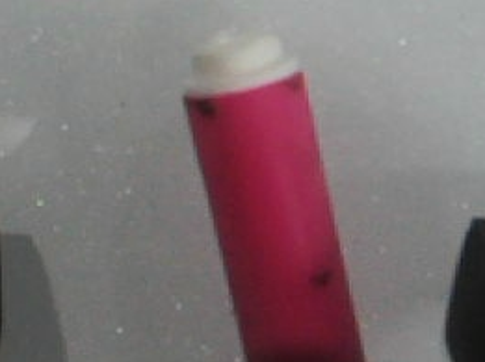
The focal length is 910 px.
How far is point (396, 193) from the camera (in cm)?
12.9
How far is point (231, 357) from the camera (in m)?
0.131
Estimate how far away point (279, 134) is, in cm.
11.4
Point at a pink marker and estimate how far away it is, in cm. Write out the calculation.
Pixel: (285, 294)
Edges: (239, 324), (351, 298)
Apparent span = sqrt((351 - 239)**2 + (324 - 298)**2) = 115 px
Physical span ~ 1.5 cm
Distance from the camera = focal length * physical span / apparent span = 910 * 1.5 / 115 = 11.9 cm
